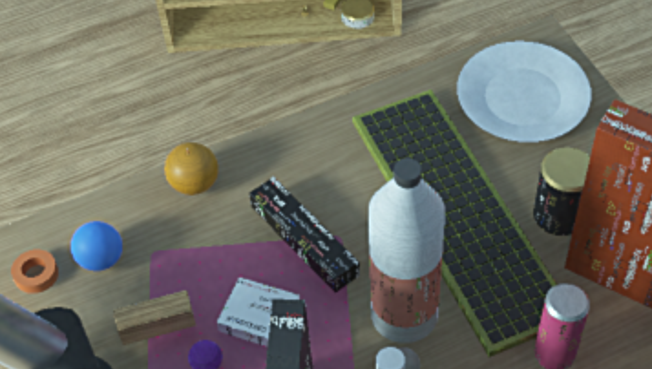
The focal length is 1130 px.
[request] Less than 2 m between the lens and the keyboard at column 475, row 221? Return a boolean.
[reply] True
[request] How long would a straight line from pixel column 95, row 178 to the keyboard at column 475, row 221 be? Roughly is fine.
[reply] The distance of pixel column 95, row 178 from the keyboard at column 475, row 221 is about 1.3 m.
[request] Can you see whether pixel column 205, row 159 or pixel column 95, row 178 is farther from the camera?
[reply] Seen from the camera, of pixel column 205, row 159 and pixel column 95, row 178 the further one is pixel column 95, row 178.
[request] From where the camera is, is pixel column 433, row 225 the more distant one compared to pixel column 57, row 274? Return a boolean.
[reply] False
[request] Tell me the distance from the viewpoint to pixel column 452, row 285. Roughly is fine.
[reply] In camera coordinates, pixel column 452, row 285 has a depth of 1.5 m.
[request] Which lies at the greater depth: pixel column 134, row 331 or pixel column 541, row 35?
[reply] Seen from the camera, of pixel column 134, row 331 and pixel column 541, row 35 the further one is pixel column 541, row 35.
